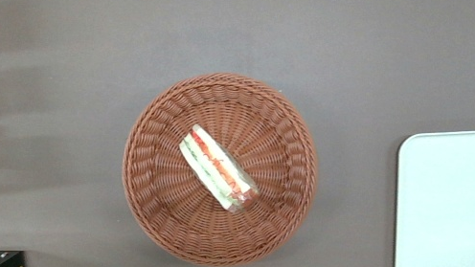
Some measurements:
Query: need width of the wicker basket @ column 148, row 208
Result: 29.1 centimetres
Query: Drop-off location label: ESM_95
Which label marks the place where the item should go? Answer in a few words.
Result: ESM_95
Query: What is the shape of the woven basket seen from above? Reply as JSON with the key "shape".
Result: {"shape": "round"}
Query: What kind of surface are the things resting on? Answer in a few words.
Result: A plain grey surface
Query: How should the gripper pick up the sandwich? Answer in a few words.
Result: Gently, without squashing it
